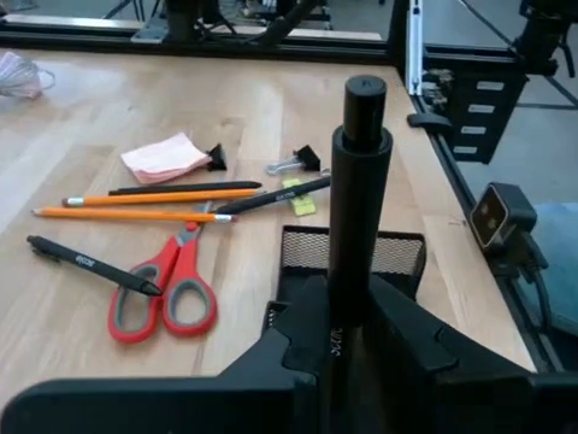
Give the depth of the point at (473, 232) relative to the camera.
0.350 metres, roughly.
Nearer to camera: the point at (520, 107), or the point at (66, 63)?
The point at (66, 63) is closest.
How distant is the point at (548, 99) from the point at (66, 63)?
Somewhere around 2.940 metres.
Is the point at (131, 151) nearer the camera than the point at (230, 194), or is it the reverse?
It looks like the point at (230, 194) is nearer.
How far from the camera would you say the point at (420, 350) is?
0.064 metres or so.
How far away from the viewer does the point at (548, 99) sit?
It's roughly 2.579 metres from the lens.
